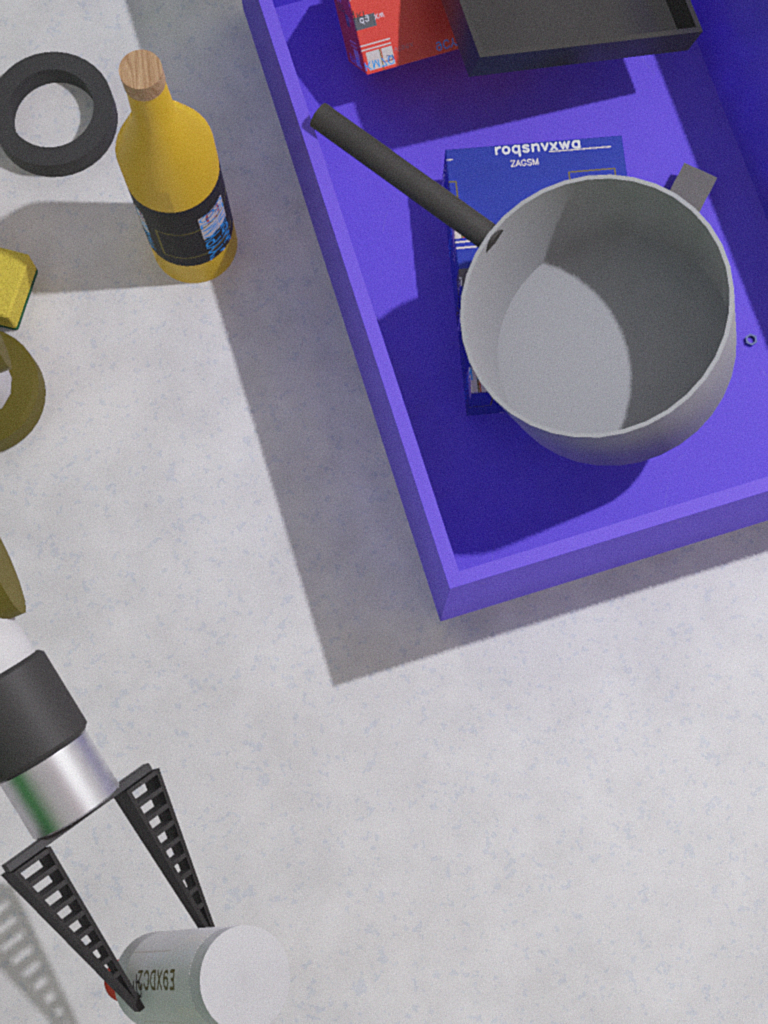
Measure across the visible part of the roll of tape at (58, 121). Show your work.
Physical span ≈ 11.5 cm
Endpoints: (58, 176), (59, 52)
Apparent span = √((59 - 58)² + (176 - 52)²) = 124 px
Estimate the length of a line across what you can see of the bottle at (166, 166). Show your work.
Physical span ≈ 7.2 cm
Endpoints: (126, 182), (215, 148)
Apparent span = √((215 - 126)² + (182 - 148)²) = 95 px
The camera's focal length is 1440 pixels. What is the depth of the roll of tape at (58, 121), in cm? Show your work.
Depth = focal length · physical span / apparent span = 1440 · 11.5 / 124 = 133.5 cm
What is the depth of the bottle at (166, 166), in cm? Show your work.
Depth = focal length · physical span / apparent span = 1440 · 7.2 / 95 = 109.1 cm
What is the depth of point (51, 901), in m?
1.160
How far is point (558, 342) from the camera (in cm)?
116.8
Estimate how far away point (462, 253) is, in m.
1.206
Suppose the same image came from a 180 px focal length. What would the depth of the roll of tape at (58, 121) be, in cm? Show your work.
Depth = focal length · physical span / apparent span = 180 · 11.5 / 124 = 16.7 cm
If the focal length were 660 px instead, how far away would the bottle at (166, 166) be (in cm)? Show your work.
Depth = focal length · physical span / apparent span = 660 · 7.2 / 95 = 50.0 cm
